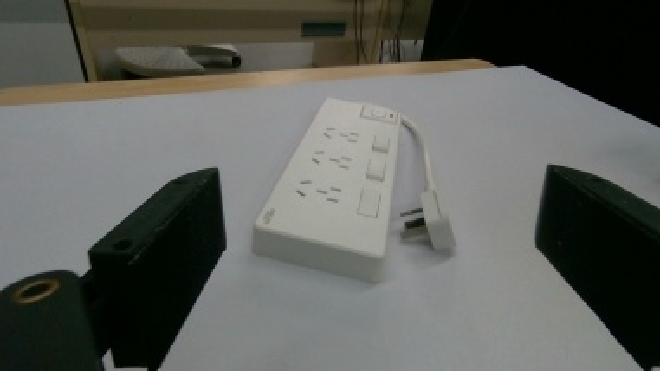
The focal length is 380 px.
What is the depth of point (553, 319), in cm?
24.0
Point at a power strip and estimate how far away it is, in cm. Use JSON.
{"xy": [323, 221], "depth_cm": 25.3}
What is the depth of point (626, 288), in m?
0.07
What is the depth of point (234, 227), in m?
0.27
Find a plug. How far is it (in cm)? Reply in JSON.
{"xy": [432, 226], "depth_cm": 25.9}
